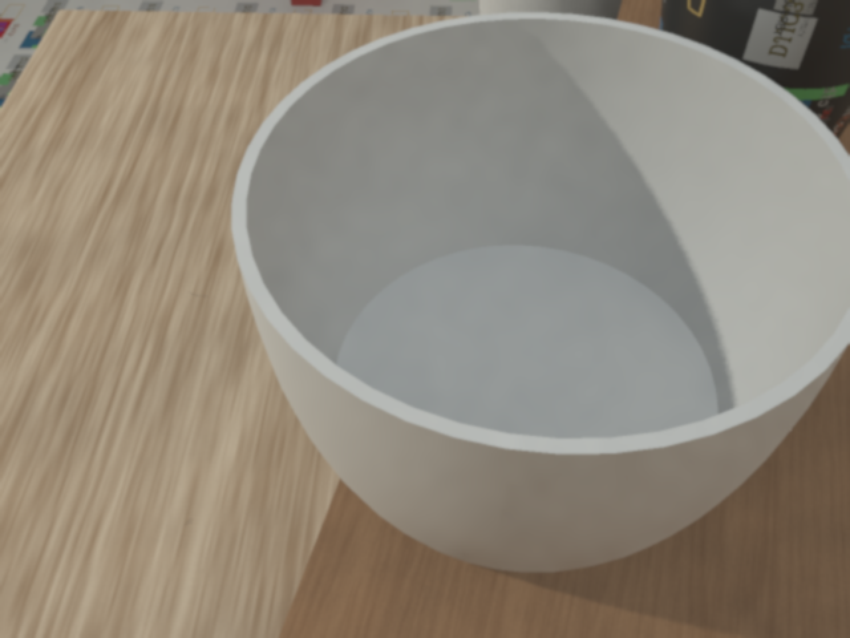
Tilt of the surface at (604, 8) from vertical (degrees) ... 5°
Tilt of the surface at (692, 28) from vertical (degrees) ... 6°
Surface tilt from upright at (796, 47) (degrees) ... 6°
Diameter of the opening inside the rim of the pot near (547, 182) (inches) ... 6 inches
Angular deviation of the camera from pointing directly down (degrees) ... 40°
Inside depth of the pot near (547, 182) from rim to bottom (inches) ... 4 inches
